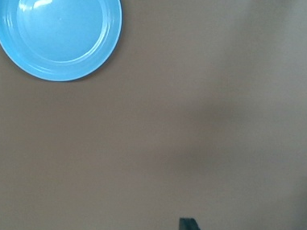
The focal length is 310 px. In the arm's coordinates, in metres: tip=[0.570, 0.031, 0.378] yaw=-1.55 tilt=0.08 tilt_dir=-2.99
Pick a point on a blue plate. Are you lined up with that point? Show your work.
Blue plate: pixel (56, 14)
Going straight down, the gripper lands at: (100, 103)
Offset right in the image: about -0.067 m
Offset up in the image: about 0.147 m
Image right, in the arm's axes = (cos(yaw), sin(yaw)) = (cos(-1.55), sin(-1.55)) = (0.021, -1.000)
Image up, in the arm's axes = (-sin(yaw), cos(yaw)) = (1.000, 0.021)
Move = offset right * image right + offset up * image up = -0.067 * (0.021, -1.000) + 0.147 * (1.000, 0.021) = (0.146, 0.070) m
Target = tip + move = (0.570, 0.031) + (0.146, 0.070) = (0.716, 0.101) m
Distance to move = sqrt(0.146^2 + 0.070^2) = 0.162 m
Lined up (within 0.02 m)? 0.162 >= 0.02, so no
